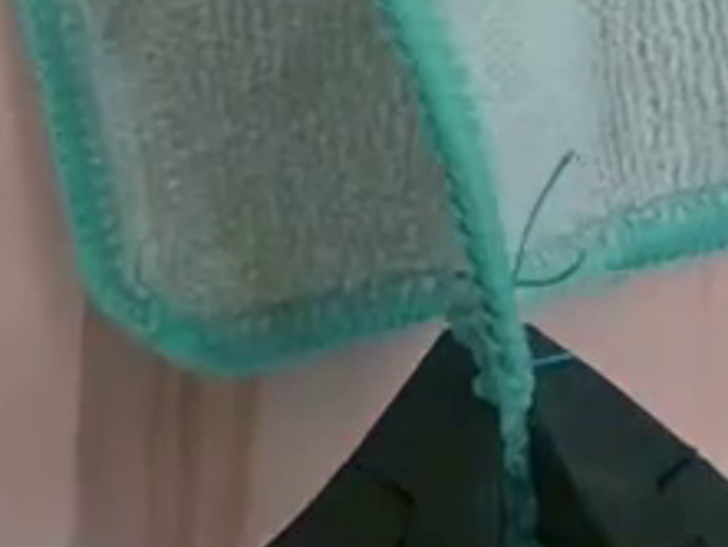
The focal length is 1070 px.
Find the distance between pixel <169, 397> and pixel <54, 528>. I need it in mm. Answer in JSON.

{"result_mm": 18}

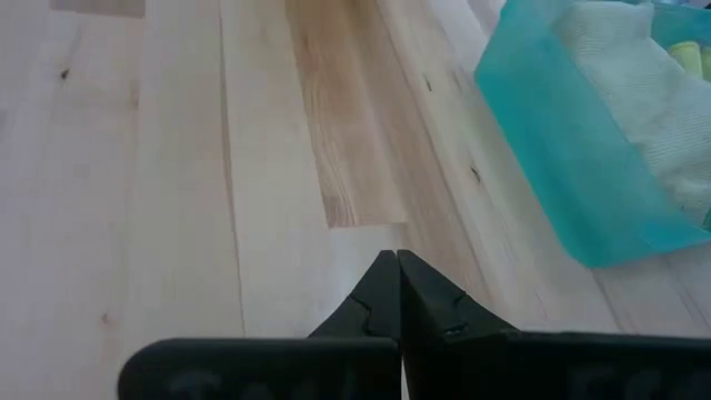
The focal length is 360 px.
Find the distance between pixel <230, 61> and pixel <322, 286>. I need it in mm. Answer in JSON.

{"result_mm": 145}

